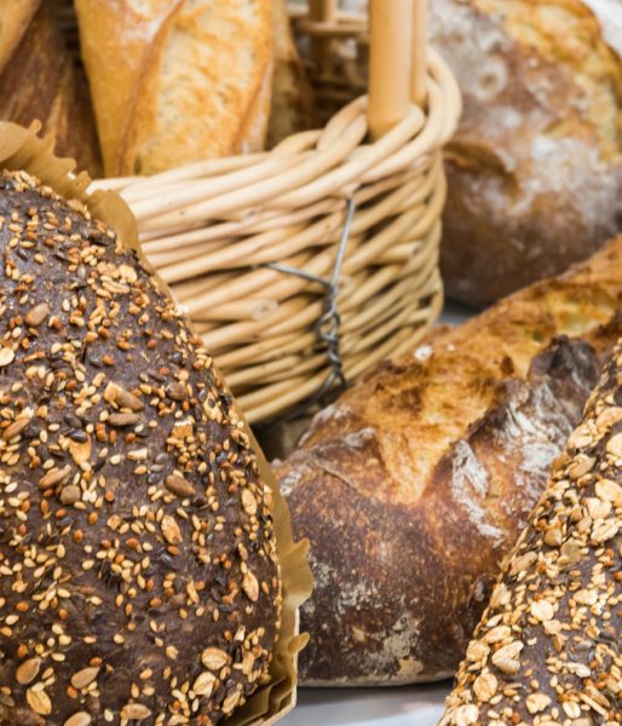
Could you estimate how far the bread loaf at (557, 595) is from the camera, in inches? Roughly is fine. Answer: 24 in from the camera.
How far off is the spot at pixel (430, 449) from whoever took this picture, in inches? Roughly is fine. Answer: Its depth is about 28 in.
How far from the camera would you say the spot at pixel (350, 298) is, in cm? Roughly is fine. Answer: Approximately 80 cm.
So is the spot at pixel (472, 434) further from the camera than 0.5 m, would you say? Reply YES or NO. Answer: YES
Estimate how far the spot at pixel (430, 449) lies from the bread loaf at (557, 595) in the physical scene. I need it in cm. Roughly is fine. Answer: roughly 13 cm
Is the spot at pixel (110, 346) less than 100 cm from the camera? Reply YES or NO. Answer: YES
